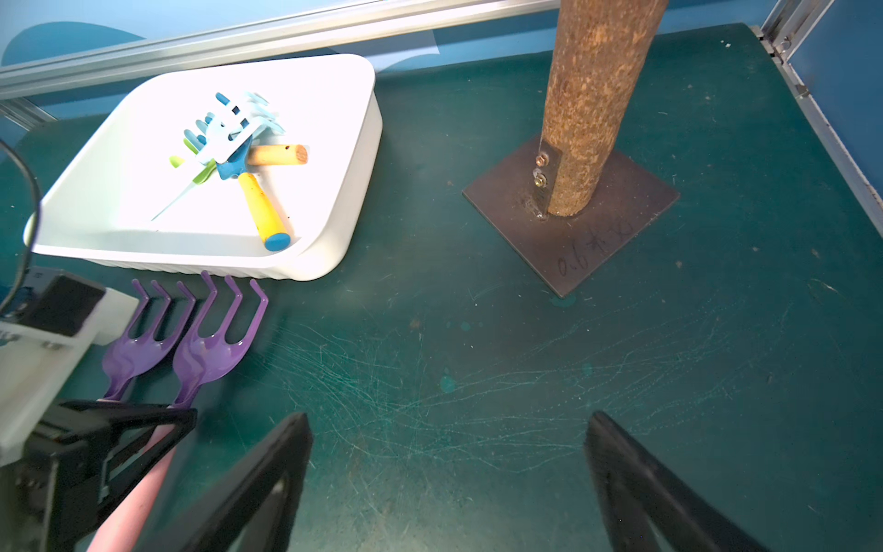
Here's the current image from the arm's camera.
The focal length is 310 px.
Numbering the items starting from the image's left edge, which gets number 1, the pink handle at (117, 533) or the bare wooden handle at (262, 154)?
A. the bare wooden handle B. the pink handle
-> B
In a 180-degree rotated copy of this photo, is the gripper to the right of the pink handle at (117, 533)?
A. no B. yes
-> A
